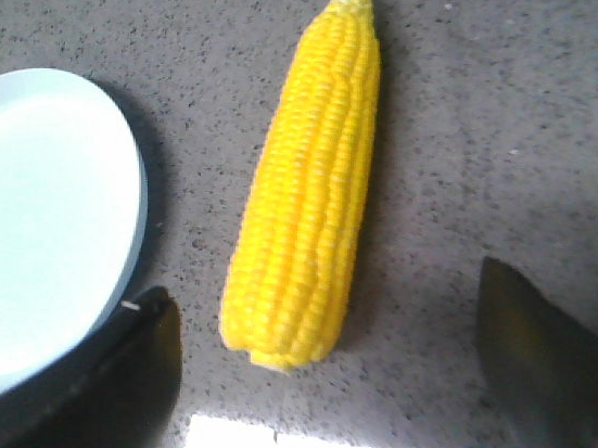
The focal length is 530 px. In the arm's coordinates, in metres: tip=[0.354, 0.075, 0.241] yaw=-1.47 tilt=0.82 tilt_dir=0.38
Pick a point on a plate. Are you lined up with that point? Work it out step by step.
Plate: pixel (54, 220)
Where the gripper would land if it went straight down: (419, 366)
Offset right in the picture ≈ -0.191 m
Offset up in the picture ≈ 0.083 m
Picture right, in the arm's axes = (cos(yaw), sin(yaw)) = (cos(-1.47), sin(-1.47)) = (0.101, -0.995)
Picture up, in the arm's axes = (-sin(yaw), cos(yaw)) = (0.995, 0.101)
Move = offset right * picture right + offset up * picture up = -0.191 * (0.101, -0.995) + 0.083 * (0.995, 0.101) = (0.063, 0.198) m
New position = tip + move = (0.354, 0.075) + (0.063, 0.198) = (0.417, 0.273) m
Distance to move = sqrt(0.063^2 + 0.198^2) = 0.208 m
Lined up (within 0.02 m)? 0.208 >= 0.02, so no
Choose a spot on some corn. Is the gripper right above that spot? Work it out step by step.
Corn: pixel (308, 177)
Where the gripper would land if it went straight down: (419, 366)
Offset right in the picture ≈ -0.030 m
Offset up in the picture ≈ 0.069 m
Picture right, in the arm's axes = (cos(yaw), sin(yaw)) = (cos(-1.47), sin(-1.47)) = (0.101, -0.995)
Picture up, in the arm's axes = (-sin(yaw), cos(yaw)) = (0.995, 0.101)
Move = offset right * picture right + offset up * picture up = -0.030 * (0.101, -0.995) + 0.069 * (0.995, 0.101) = (0.066, 0.037) m
New position = tip + move = (0.354, 0.075) + (0.066, 0.037) = (0.420, 0.112) m
Distance to move = sqrt(0.066^2 + 0.037^2) = 0.076 m
Lined up (within 0.02 m)? 0.076 >= 0.02, so no
